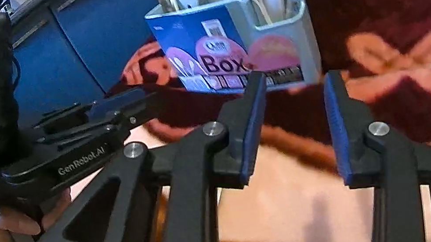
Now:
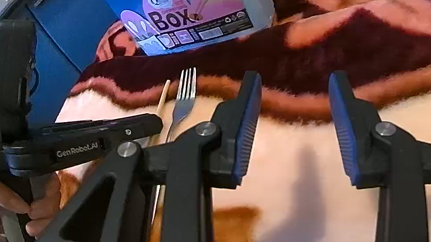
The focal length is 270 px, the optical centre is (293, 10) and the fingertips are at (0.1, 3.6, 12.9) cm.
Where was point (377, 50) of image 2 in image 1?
[421, 117]
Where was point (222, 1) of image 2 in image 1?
[279, 56]
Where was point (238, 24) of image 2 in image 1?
[290, 77]
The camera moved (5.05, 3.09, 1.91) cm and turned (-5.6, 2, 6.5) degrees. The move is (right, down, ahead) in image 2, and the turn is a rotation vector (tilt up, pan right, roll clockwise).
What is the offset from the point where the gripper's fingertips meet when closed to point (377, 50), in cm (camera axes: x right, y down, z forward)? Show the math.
Same point in image 1: (421, 117)
Lens distortion: too large to triangulate
Depth ≈ 19.8 cm
Right of the camera ≈ 6.4 cm
Down from the camera ≈ 3.1 cm
From the fingertips = (right, down, depth) - fingertips = (6.4, 3.1, 19.8) - (0.1, 3.6, 12.9) = (6.3, -0.5, 6.9) cm
Would the fingertips close on that exact spot? no
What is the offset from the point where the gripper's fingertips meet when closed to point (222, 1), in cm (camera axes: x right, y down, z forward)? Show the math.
Same point in image 1: (279, 56)
Lens distortion: small
With the camera's turn undone = (279, 56) rotated by (5.6, -2, -6.5) degrees = (274, 31)
Parallax in x = 274 - 222 = 52 px
Pixels from centre = 274 - 293 = -19 px
Depth = (focal length × move right - pixels from centre × move ahead) / parallax = (270 × 5.05 - (-19) × 1.91) / 52 = (1363.5 - (-36.29)) / 52 = 1399.79 / 52 = 26.9 cm
Right of the camera ≈ -7.3 cm
Down from the camera ≈ -0.9 cm
From the fingertips = (right, down, depth) - fingertips = (-7.3, -0.9, 26.9) - (0.1, 3.6, 12.9) = (-7.4, -4.5, 14.0) cm
Would the fingertips close on that exact spot? no
